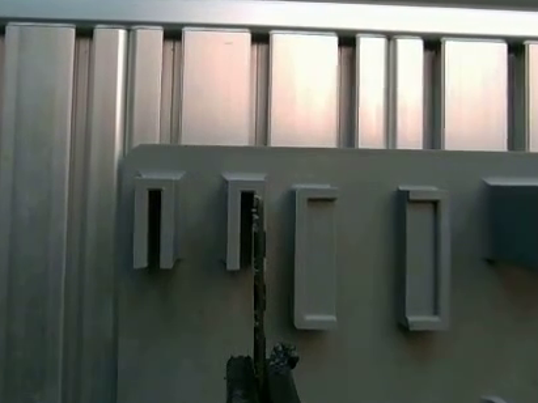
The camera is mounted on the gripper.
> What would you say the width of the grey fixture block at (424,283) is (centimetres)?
2.0 centimetres
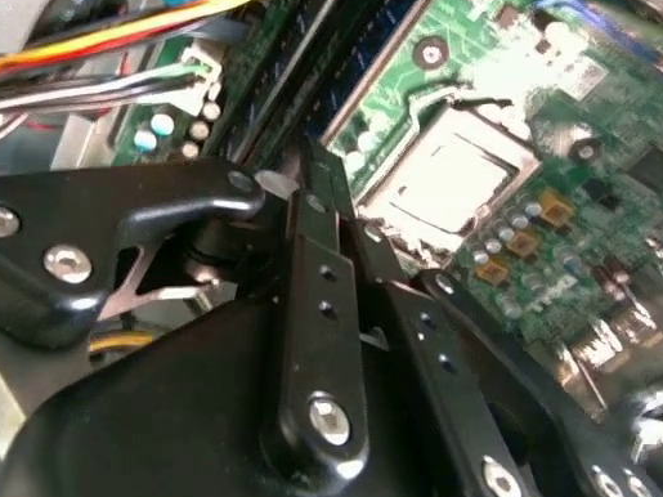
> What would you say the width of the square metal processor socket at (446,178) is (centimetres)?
5.6 centimetres
